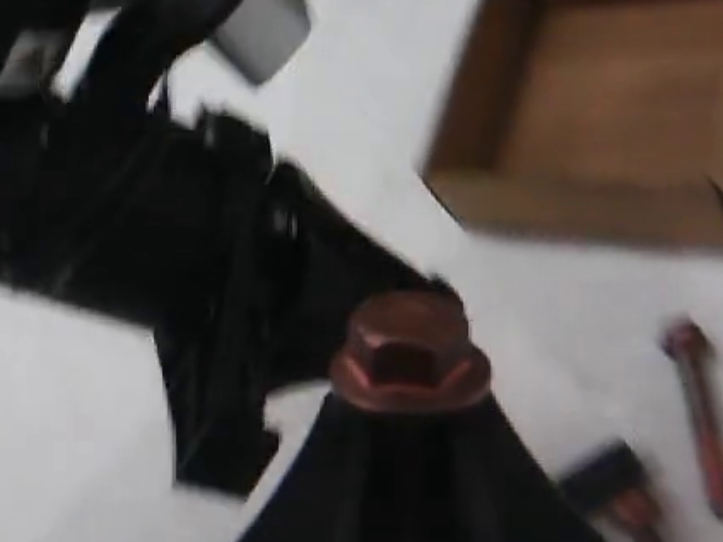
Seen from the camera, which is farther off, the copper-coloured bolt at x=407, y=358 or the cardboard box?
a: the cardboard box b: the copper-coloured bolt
a
